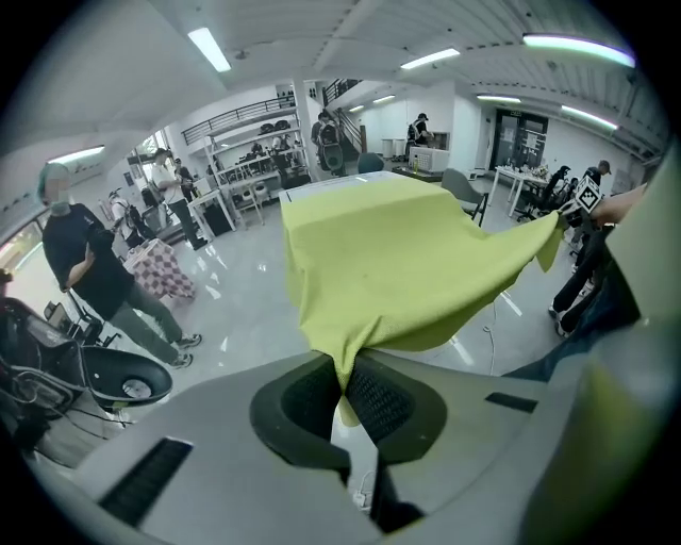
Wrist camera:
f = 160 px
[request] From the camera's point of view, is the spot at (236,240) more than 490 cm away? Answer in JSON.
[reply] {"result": false}
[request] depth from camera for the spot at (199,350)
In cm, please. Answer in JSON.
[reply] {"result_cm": 113.2}
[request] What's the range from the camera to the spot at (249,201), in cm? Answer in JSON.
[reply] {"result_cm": 258.9}
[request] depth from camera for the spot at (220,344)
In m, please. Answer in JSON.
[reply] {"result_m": 1.189}
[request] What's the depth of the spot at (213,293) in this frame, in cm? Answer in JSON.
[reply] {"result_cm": 168.1}
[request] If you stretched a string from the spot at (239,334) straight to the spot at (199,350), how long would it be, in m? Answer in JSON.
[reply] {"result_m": 0.469}
